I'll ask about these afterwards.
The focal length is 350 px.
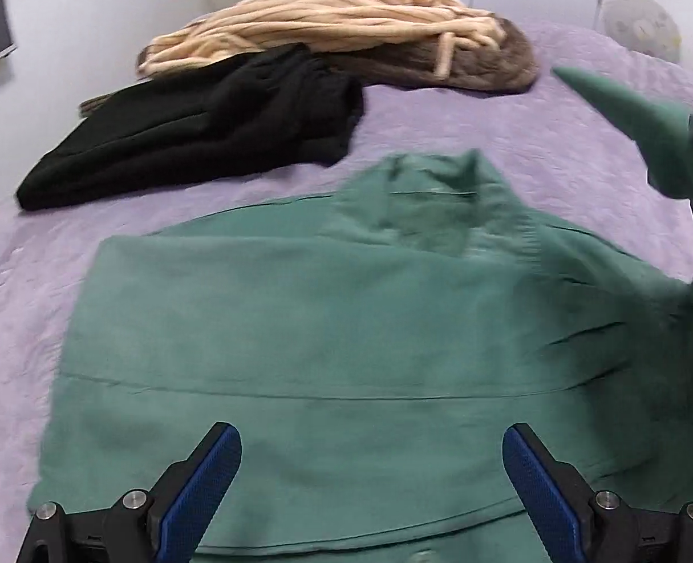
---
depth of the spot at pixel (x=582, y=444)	15.1 cm
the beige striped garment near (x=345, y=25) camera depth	43.1 cm
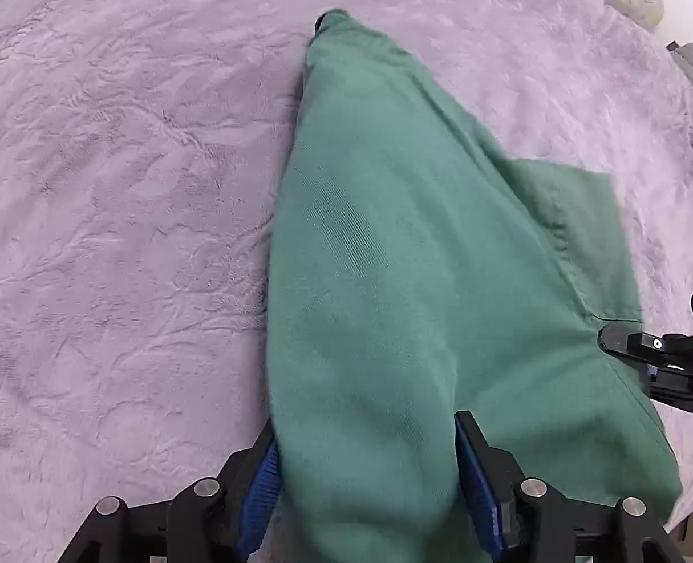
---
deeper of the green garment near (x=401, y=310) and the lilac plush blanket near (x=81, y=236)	the lilac plush blanket
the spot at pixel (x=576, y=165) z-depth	32.2 cm
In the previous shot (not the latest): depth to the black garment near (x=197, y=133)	29.5 cm
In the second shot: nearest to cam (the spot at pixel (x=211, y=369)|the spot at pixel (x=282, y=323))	the spot at pixel (x=282, y=323)
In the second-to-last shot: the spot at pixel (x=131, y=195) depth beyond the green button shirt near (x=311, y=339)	12.8 cm
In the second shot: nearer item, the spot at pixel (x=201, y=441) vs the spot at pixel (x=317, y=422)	the spot at pixel (x=317, y=422)
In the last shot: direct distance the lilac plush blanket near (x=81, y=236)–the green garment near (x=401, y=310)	16.1 cm
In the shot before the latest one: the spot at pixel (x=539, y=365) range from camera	18.2 cm
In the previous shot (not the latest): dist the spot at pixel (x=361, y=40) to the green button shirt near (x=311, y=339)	48.4 cm
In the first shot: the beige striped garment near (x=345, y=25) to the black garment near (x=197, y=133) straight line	31.2 cm
